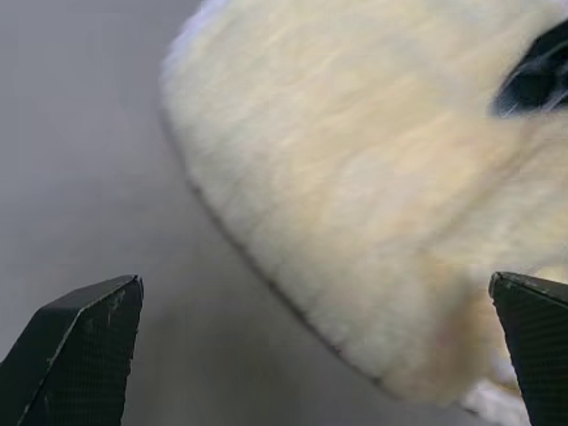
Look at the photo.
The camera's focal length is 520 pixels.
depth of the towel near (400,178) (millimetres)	146
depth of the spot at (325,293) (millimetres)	142
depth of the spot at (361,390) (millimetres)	139
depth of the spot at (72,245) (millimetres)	155
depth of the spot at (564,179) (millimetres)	149
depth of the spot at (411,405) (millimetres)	137
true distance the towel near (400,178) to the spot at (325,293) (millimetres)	38
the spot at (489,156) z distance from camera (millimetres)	155
